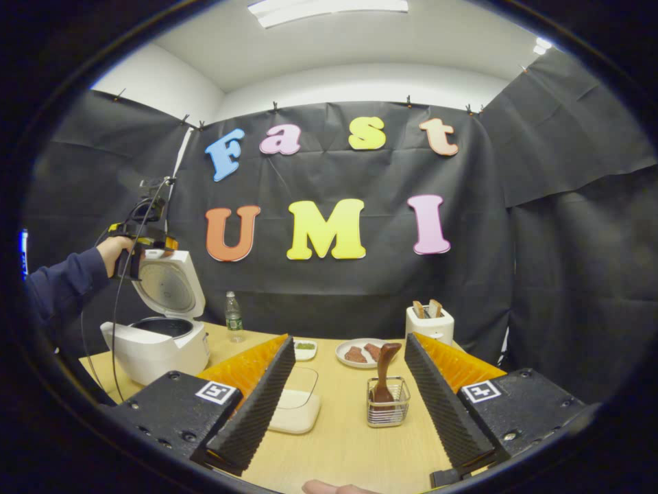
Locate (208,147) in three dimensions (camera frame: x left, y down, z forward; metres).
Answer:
(0.774, -0.710, 1.102)

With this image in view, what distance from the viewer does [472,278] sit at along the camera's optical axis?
0.862 m

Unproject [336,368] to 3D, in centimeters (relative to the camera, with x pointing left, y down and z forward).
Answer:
(-1.6, 41.3, 57.1)

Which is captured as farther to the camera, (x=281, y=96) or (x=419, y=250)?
(x=281, y=96)

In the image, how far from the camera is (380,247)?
962 millimetres

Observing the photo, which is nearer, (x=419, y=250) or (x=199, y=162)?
(x=419, y=250)

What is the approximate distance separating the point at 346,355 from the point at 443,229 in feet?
2.416

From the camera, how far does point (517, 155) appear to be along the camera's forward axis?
26.82 inches

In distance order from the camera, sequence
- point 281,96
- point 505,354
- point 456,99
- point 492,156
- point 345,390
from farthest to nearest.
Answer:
1. point 281,96
2. point 456,99
3. point 492,156
4. point 505,354
5. point 345,390

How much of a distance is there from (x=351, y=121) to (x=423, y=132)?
1.367ft

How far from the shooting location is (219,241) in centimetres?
103.2

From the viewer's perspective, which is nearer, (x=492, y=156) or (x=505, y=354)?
(x=505, y=354)

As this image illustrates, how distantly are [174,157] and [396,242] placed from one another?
1.320m

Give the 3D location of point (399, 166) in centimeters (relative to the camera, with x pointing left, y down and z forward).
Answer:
(-34.8, -46.3, 99.7)

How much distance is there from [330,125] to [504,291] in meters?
1.373

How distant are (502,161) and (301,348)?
1.384 metres

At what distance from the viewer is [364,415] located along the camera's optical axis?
32.9 centimetres

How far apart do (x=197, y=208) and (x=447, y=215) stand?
4.296 feet

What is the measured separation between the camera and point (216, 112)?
1437 millimetres

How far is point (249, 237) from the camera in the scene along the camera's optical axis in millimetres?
1020

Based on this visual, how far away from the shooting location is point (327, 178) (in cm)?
105.3

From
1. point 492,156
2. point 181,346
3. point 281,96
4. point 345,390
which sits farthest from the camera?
point 281,96

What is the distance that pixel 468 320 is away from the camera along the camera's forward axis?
844mm
